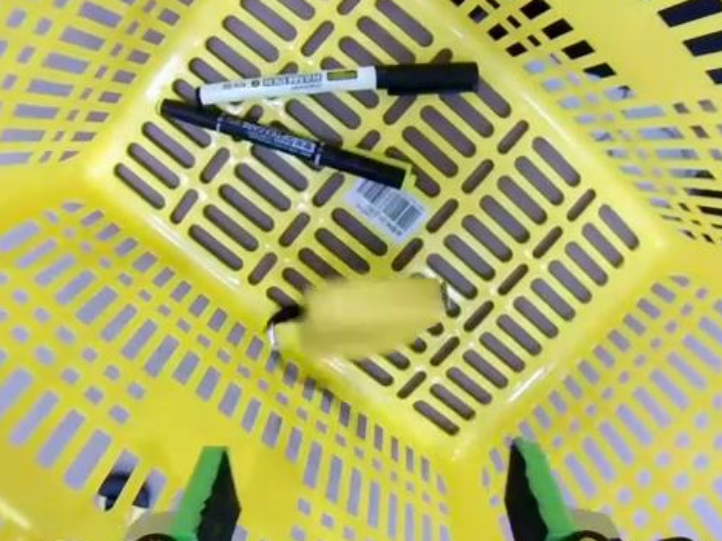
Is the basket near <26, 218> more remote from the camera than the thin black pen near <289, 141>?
No.
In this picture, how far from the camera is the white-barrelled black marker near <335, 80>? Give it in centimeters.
I'd say 26.1 centimeters.
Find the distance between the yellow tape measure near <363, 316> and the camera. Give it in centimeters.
Roughly 27.1 centimeters from the viewpoint.
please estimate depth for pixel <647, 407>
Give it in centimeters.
Around 24.0 centimeters.
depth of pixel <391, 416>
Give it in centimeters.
I'd say 31.7 centimeters.
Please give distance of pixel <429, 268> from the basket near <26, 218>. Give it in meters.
It comes to 0.204 meters.
